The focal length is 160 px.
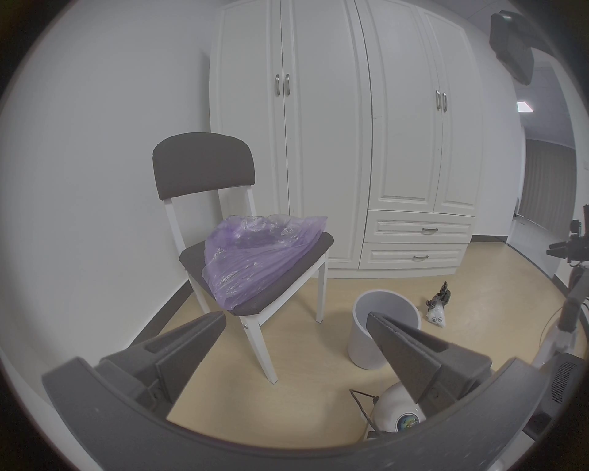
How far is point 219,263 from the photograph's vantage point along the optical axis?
0.887 feet

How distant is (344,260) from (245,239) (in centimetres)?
63.4

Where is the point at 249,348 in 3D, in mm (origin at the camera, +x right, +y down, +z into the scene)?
(-182, 465, 558)

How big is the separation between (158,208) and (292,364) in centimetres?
92.0

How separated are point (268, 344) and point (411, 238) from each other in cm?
90.6

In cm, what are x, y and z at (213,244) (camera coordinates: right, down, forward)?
(-17.2, 1.7, 31.7)

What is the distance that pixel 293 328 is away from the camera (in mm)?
650

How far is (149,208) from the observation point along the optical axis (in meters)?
0.580

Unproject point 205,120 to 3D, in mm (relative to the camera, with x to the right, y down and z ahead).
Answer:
(-553, -716, 772)

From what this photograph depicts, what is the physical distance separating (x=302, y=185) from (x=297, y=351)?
0.733m

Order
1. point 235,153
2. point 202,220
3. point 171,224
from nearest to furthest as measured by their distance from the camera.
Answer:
point 171,224 < point 235,153 < point 202,220

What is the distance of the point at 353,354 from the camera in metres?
0.470

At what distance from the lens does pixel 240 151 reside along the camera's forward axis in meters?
0.568

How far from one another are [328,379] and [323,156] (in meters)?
0.904

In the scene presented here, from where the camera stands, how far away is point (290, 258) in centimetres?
32.5

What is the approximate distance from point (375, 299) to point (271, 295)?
44.6 cm

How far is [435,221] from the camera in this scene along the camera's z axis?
70.4 cm

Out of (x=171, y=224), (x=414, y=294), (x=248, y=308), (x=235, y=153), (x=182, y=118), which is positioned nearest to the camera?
(x=248, y=308)

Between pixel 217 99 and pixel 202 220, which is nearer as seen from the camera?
pixel 217 99

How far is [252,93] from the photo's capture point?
0.581 metres

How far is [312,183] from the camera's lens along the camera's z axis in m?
0.736

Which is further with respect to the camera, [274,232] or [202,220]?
[202,220]

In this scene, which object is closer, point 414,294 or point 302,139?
point 302,139
